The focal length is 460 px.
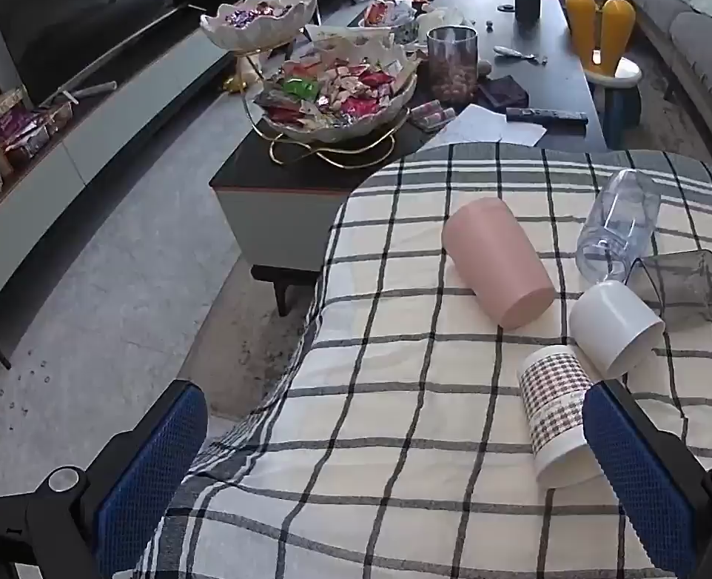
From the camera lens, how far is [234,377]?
100.4 centimetres

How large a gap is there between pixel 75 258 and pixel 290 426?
4.662ft

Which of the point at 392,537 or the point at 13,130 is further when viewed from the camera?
the point at 13,130

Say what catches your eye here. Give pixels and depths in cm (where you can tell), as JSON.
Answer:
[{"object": "white cup", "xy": [616, 328], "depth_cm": 31.2}, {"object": "pink cup", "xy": [498, 263], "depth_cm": 37.5}, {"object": "dark coffee table", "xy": [556, 71], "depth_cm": 90.4}, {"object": "clear bottle", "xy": [619, 226]}, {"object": "checked tablecloth", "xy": [400, 493], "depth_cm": 32.2}, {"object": "patterned paper cup", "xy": [556, 415], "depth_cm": 28.0}]

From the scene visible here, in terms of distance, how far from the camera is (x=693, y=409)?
0.306 metres

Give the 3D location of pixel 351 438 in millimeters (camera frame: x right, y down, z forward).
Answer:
(-5, 122, 358)

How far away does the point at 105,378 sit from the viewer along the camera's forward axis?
1.057 meters

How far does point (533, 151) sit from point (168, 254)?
3.699 ft

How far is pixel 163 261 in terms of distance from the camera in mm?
1310

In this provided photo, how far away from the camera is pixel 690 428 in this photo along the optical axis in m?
0.297

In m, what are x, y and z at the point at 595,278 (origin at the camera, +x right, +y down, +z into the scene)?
(0.231, -0.007, 0.398)

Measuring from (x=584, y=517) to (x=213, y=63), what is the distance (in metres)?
2.230

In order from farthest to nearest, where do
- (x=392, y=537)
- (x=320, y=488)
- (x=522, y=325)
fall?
1. (x=522, y=325)
2. (x=320, y=488)
3. (x=392, y=537)

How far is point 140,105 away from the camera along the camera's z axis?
1.539 metres

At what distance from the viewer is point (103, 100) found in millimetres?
1363

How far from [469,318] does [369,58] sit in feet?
1.992

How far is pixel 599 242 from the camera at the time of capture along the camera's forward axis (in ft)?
1.252

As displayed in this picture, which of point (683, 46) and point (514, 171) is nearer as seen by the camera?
point (514, 171)
